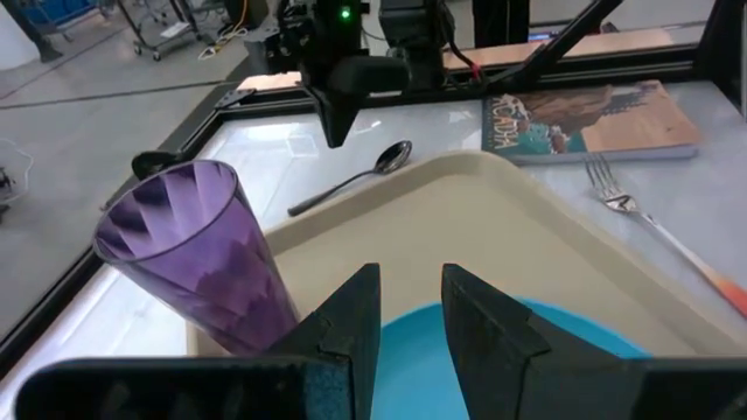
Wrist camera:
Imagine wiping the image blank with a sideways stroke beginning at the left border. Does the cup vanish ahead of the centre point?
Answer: yes
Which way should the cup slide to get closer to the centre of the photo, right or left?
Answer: right
